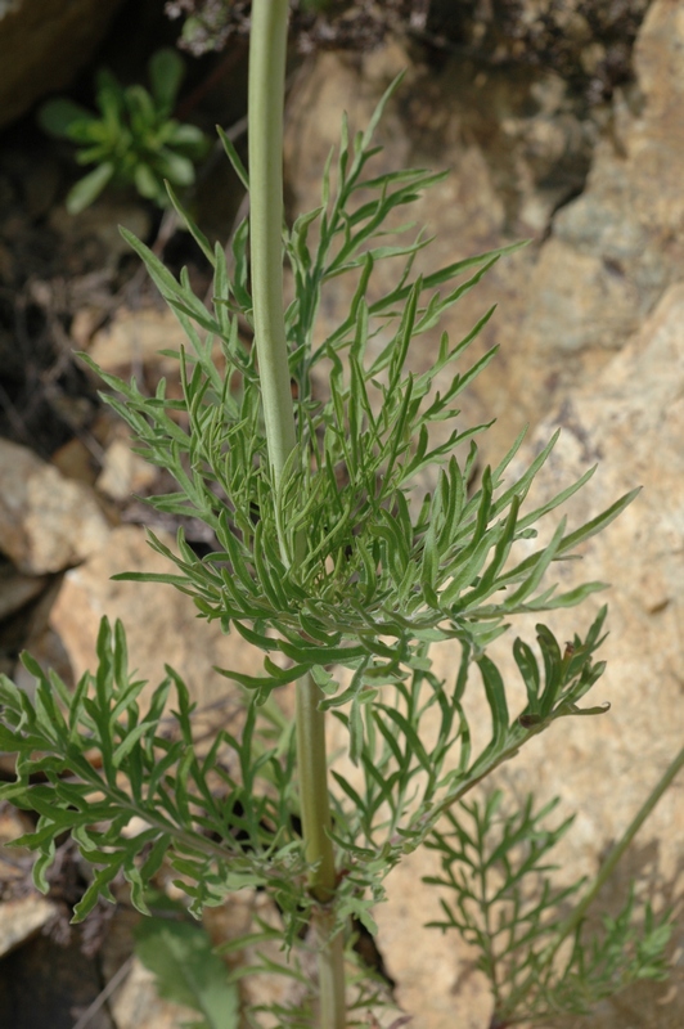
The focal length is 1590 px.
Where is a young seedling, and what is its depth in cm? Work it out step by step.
Location: (129, 135)
Edge pixels: (76, 152), (196, 126)
Size in the image = sqrt((196 - 76)^2 + (152 - 126)^2) = 123 px
Physical size ≈ 4.8 cm
Depth = focal length * physical size / size in the image = 1590 * 4.8 / 123 = 62.0 cm
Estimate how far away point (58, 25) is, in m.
0.614
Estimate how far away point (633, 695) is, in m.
0.475
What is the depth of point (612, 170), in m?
0.570
